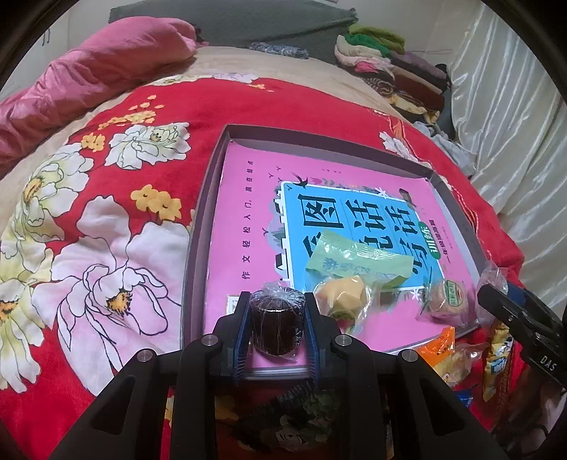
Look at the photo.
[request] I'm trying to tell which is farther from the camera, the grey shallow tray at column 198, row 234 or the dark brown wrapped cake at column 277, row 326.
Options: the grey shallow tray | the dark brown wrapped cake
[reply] the grey shallow tray
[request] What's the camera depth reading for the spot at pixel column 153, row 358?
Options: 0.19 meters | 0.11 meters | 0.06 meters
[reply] 0.06 meters
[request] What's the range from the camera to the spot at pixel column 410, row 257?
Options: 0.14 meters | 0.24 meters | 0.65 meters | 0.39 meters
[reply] 0.14 meters
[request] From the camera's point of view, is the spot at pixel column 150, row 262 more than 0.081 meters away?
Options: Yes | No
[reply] Yes
